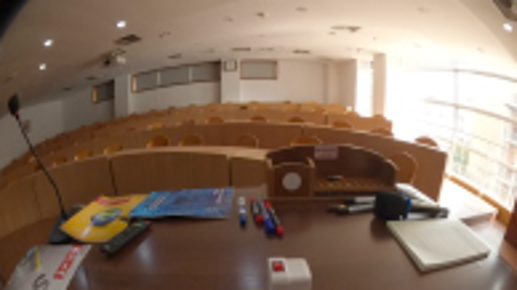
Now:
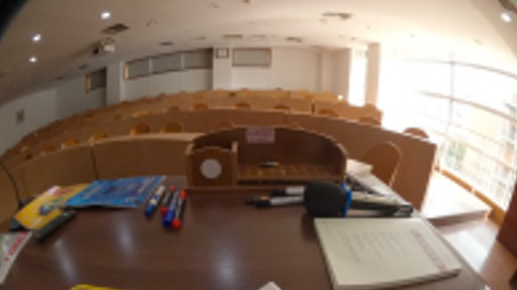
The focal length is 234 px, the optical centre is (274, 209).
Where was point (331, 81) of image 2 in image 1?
[338, 92]
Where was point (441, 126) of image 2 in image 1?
[447, 133]
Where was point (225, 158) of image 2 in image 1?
[305, 172]
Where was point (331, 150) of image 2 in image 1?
[382, 165]
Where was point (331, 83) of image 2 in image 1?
[338, 94]
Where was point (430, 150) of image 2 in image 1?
[441, 158]
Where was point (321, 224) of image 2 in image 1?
[394, 226]
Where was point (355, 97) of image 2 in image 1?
[363, 107]
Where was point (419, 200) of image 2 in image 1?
hidden
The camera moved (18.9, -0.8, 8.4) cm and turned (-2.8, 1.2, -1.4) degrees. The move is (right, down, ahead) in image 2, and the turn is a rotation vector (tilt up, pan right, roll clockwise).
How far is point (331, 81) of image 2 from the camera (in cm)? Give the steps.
In image 1: (338, 92)
Lens distortion: too large to triangulate
Depth by eye ≈ 607.0 cm
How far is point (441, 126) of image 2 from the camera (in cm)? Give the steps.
In image 1: (447, 133)
Lens distortion: too large to triangulate
Depth by eye ≈ 366.0 cm
